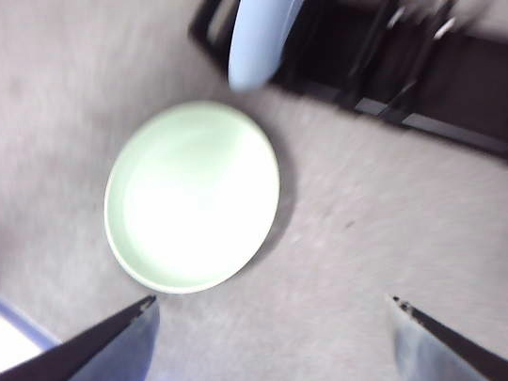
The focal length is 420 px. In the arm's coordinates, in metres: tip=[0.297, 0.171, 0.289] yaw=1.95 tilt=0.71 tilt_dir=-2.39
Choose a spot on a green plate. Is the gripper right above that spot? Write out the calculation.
Green plate: pixel (193, 197)
Spot straight below the gripper: (365, 332)
Error right in the image ≈ -0.177 m
Error up in the image ≈ 0.143 m
Image right, in the arm's axes = (cos(yaw), sin(yaw)) = (cos(1.95), sin(1.95)) = (-0.370, 0.929)
Image up, in the arm's axes = (-sin(yaw), cos(yaw)) = (-0.929, -0.370)
Move = error right × image right + error up × image up = -0.177 × (-0.370, 0.929) + 0.143 × (-0.929, -0.370) = (-0.067, -0.217) m
New position = tip + move = (0.297, 0.171) + (-0.067, -0.217) = (0.230, -0.046) m
Distance to move = √((-0.067)² + (-0.217)²) = 0.227 m
Lined up (within 0.02 m)? 0.227 ≥ 0.02, so no
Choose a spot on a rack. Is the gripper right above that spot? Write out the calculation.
Rack: pixel (433, 79)
Spot straight below the gripper: (365, 332)
Error right in the image ≈ 0.074 m
Error up in the image ≈ 0.229 m
Image right, in the arm's axes = (cos(yaw), sin(yaw)) = (cos(1.95), sin(1.95)) = (-0.370, 0.929)
Image up, in the arm's axes = (-sin(yaw), cos(yaw)) = (-0.929, -0.370)
Move = error right × image right + error up × image up = 0.074 × (-0.370, 0.929) + 0.229 × (-0.929, -0.370) = (-0.240, -0.016) m
New position = tip + move = (0.297, 0.171) + (-0.240, -0.016) = (0.057, 0.155) m
Distance to move = √((-0.240)² + (-0.016)²) = 0.241 m
Lined up (within 0.02 m)? 0.241 ≥ 0.02, so no
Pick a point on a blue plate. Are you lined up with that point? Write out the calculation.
Blue plate: pixel (259, 39)
Spot straight below the gripper: (365, 332)
Error right in the image ≈ -0.052 m
Error up in the image ≈ 0.202 m
Image right, in the arm's axes = (cos(yaw), sin(yaw)) = (cos(1.95), sin(1.95)) = (-0.370, 0.929)
Image up, in the arm's axes = (-sin(yaw), cos(yaw)) = (-0.929, -0.370)
Move = error right × image right + error up × image up = -0.052 × (-0.370, 0.929) + 0.202 × (-0.929, -0.370) = (-0.168, -0.123) m
New position = tip + move = (0.297, 0.171) + (-0.168, -0.123) = (0.129, 0.048) m
Distance to move = √((-0.168)² + (-0.123)²) = 0.208 m
Lined up (within 0.02 m)? 0.208 ≥ 0.02, so no
